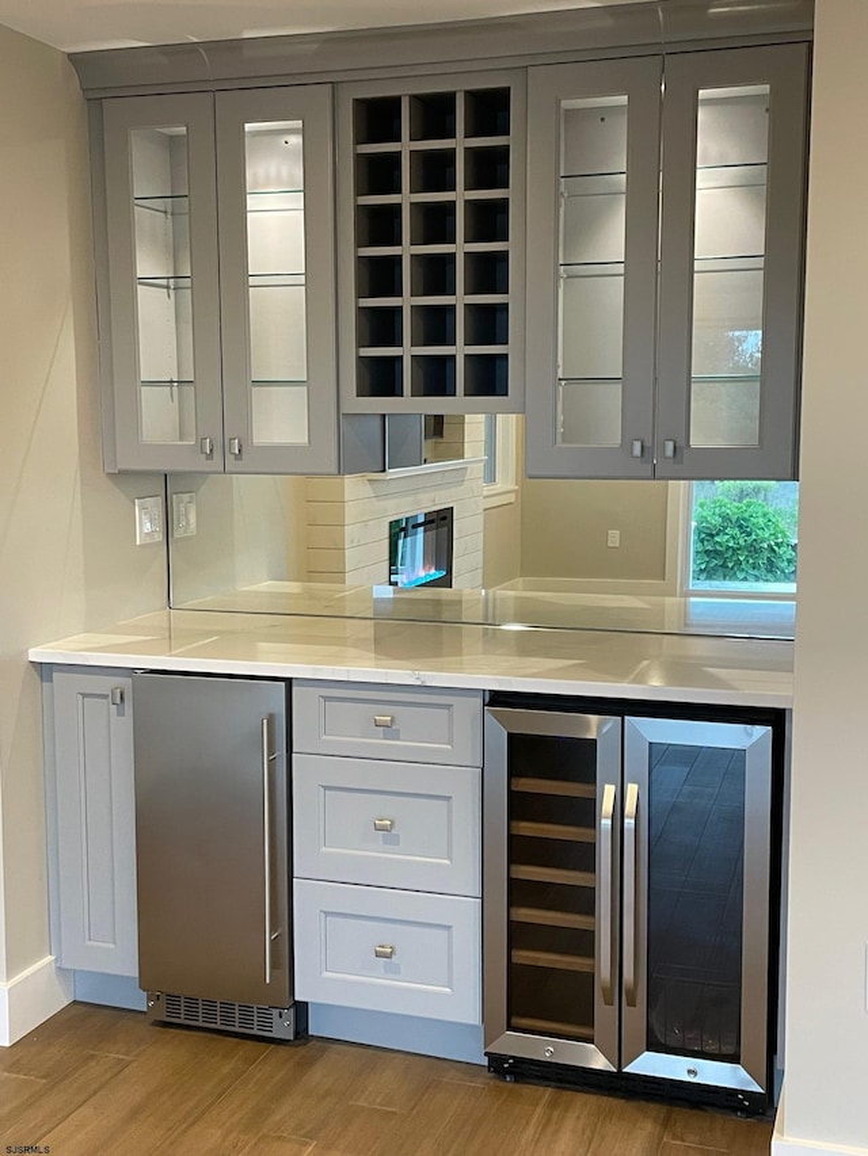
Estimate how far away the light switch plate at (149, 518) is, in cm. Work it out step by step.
Edges: (148, 496), (150, 545)
Physical size: about 13.4 cm
Apparent size = sqrt((150 - 148)^2 + (545 - 496)^2) = 49 px
Focal length: about 1320 px
Distance = focal length * physical size / apparent size = 1320 * 13.4 / 49 = 361.0 cm
